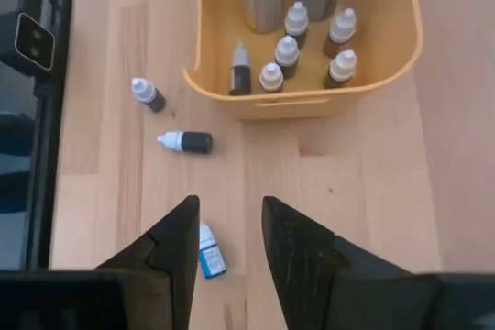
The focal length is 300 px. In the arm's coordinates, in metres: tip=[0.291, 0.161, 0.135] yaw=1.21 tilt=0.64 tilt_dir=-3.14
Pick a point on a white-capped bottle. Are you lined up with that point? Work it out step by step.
White-capped bottle: at (344, 64)
Spot straight below the gripper: (263, 226)
Gap right in the image ≈ 0.066 m
Gap up in the image ≈ 0.112 m
Image right, in the arm's axes = (cos(yaw), sin(yaw)) = (cos(1.21), sin(1.21)) = (0.353, 0.936)
Image up, in the arm's axes = (-sin(yaw), cos(yaw)) = (-0.936, 0.353)
Move = gap right × image right + gap up × image up = 0.066 × (0.353, 0.936) + 0.112 × (-0.936, 0.353) = (-0.082, 0.101) m
New position = tip + move = (0.291, 0.161) + (-0.082, 0.101) = (0.209, 0.262) m
Distance to move = √((-0.082)² + 0.101²) = 0.130 m
Lined up (within 0.02 m)? 0.130 ≥ 0.02, so no
